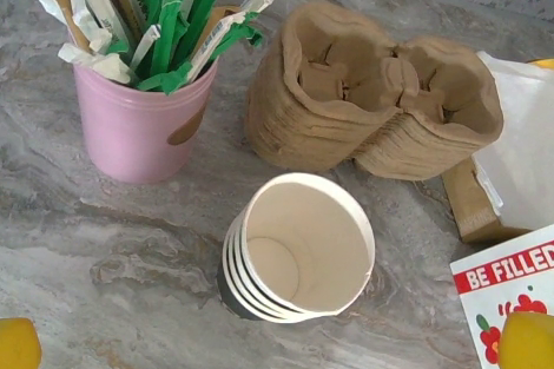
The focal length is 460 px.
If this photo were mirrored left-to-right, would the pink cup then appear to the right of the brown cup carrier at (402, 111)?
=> yes
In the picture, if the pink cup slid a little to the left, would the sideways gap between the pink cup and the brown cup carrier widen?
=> yes
